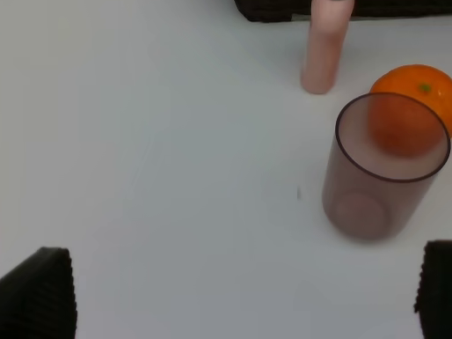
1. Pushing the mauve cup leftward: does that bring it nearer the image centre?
yes
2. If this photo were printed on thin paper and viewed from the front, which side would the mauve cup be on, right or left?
right
